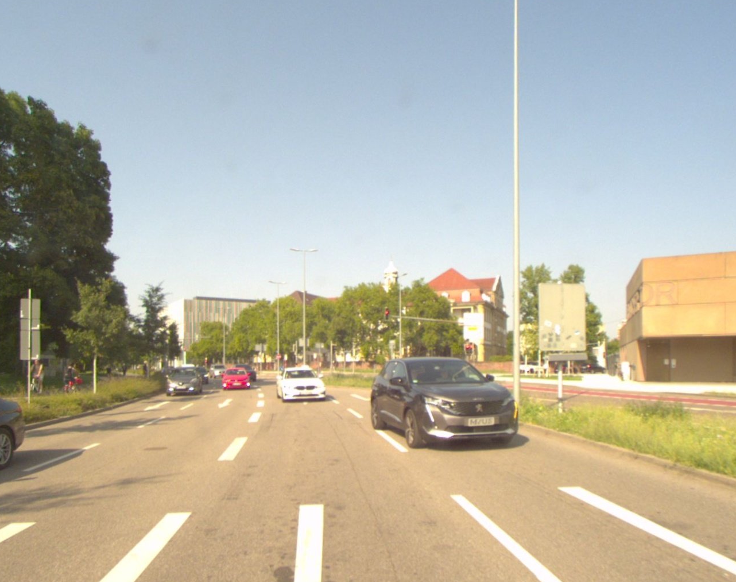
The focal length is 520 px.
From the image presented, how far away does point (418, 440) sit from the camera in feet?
30.1

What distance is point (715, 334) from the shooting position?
31.5m

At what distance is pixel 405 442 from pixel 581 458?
115 inches

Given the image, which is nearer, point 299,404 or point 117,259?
point 299,404

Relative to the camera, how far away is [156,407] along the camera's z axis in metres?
21.0

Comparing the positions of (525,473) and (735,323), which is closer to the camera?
(525,473)

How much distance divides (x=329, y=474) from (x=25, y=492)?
4.26m

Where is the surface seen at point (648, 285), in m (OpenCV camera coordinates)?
(16.48, -0.08, 33.02)

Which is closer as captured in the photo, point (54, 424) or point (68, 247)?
point (54, 424)

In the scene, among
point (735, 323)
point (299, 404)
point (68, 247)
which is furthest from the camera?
point (68, 247)

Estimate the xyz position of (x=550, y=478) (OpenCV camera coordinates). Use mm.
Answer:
(2416, 2540, 6952)

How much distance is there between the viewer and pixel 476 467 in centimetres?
787

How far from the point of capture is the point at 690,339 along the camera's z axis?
34.9m

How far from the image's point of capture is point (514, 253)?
15.3 metres

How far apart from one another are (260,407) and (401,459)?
12201mm

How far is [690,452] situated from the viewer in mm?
7412

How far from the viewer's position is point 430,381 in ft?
37.7

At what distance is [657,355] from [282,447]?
32.6m

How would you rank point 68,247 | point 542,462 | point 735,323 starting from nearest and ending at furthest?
point 542,462
point 735,323
point 68,247

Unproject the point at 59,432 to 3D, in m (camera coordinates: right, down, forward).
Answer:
(-8.42, 3.80, 13.14)

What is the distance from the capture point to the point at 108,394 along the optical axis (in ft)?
71.6

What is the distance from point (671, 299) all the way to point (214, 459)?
31295 millimetres

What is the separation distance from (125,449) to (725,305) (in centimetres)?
3294
